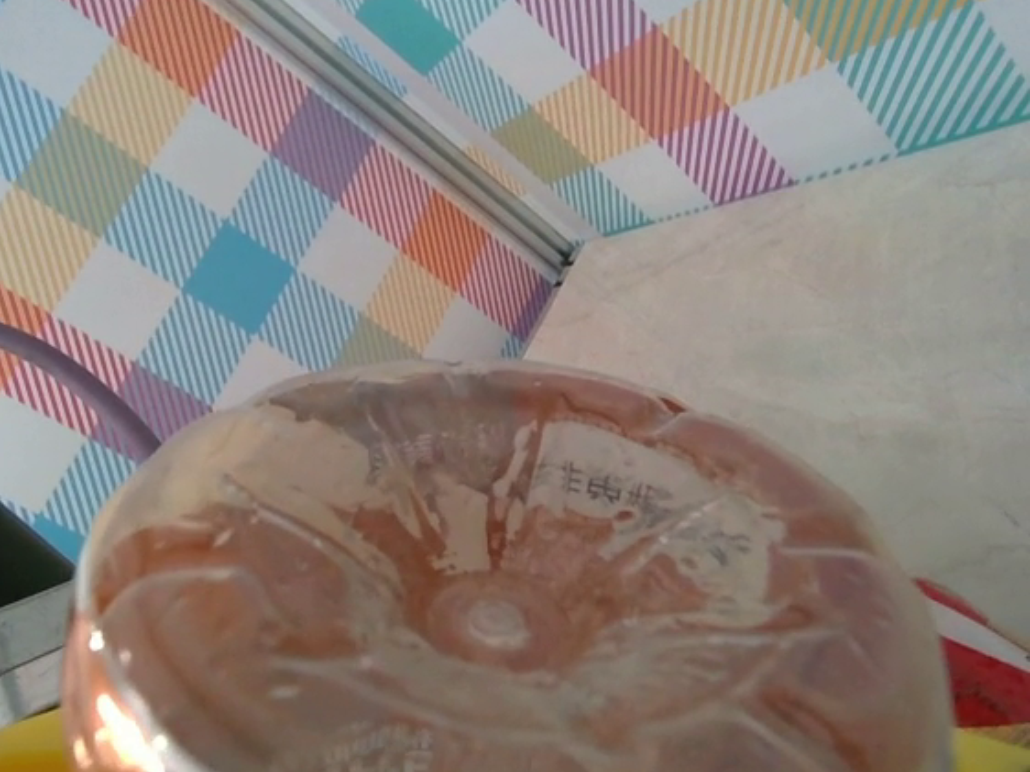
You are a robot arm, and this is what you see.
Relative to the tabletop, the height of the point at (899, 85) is 4 cm.
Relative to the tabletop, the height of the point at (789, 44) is 10 cm.
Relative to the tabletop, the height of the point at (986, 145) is 0 cm.
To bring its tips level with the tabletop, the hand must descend 29 cm.
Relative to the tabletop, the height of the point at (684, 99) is 10 cm.
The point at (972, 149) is 0 cm above the tabletop.
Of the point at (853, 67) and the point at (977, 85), the point at (853, 67) is higher.
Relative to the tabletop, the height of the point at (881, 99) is 4 cm.
